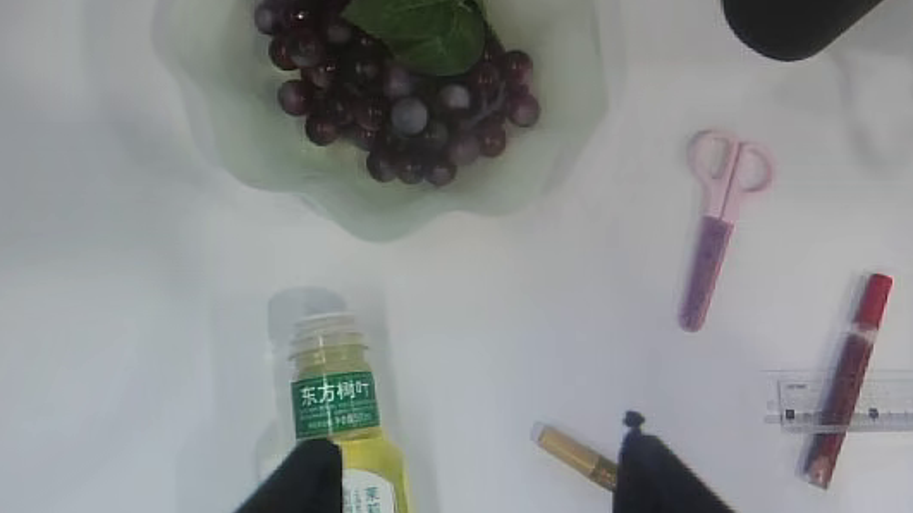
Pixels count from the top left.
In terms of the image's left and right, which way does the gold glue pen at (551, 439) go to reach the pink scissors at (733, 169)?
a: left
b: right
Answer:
b
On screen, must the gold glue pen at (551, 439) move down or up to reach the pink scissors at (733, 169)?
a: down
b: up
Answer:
b
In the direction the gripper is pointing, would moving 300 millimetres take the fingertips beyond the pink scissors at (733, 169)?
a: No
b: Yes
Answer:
a
